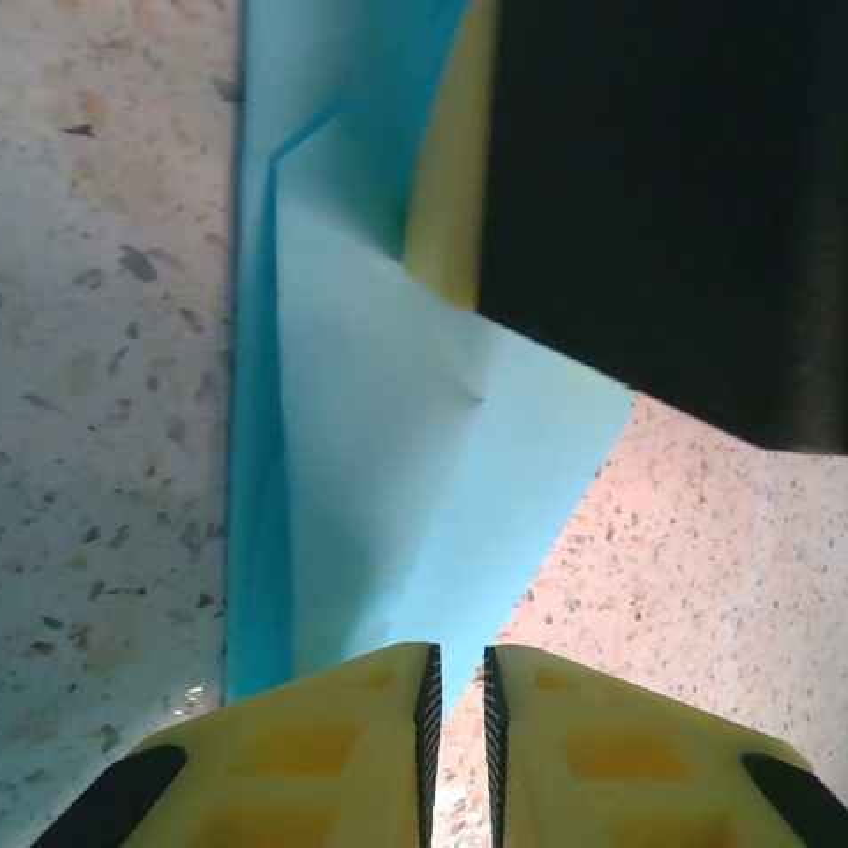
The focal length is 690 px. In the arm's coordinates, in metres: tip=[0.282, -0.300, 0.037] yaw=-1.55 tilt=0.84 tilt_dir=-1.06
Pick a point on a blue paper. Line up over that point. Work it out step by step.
Blue paper: pixel (416, 454)
Where the gripper would land: (350, 619)
Offset right in the image ≈ 0.014 m
Offset up in the image ≈ 0.026 m
Image right, in the arm's axes = (cos(yaw), sin(yaw)) = (cos(-1.55), sin(-1.55)) = (0.021, -1.000)
Image up, in the arm's axes = (-sin(yaw), cos(yaw)) = (1.000, 0.021)
Move = offset right · image right + offset up · image up = 0.014 · (0.021, -1.000) + 0.026 · (1.000, 0.021) = (0.026, -0.013) m
Target = tip + move = (0.282, -0.300) + (0.026, -0.013) = (0.308, -0.313) m
Distance to move = √(0.026² + (-0.013)²) = 0.029 m
Lined up before moving (within 0.02 m)? 0.029 ≥ 0.02, so no
